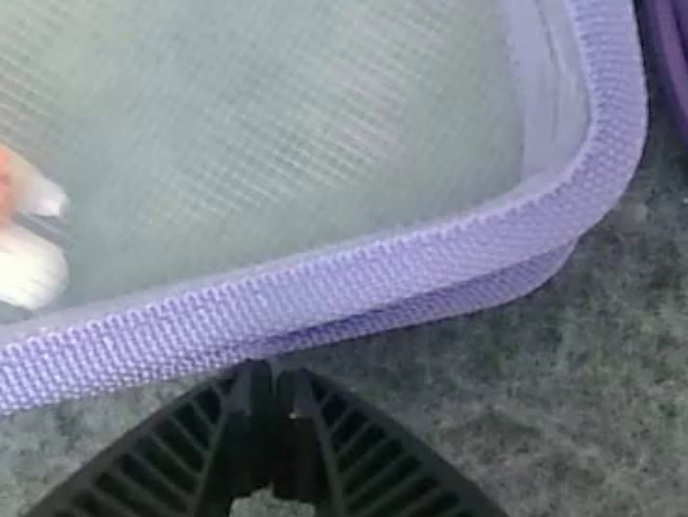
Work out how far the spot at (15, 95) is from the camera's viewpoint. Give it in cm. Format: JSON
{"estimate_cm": 14.4}
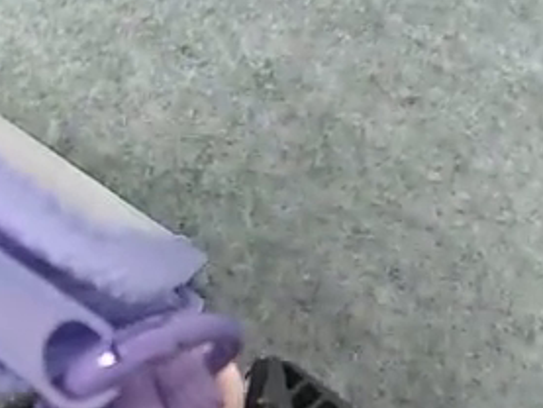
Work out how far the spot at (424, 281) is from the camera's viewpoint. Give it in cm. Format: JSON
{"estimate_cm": 27.2}
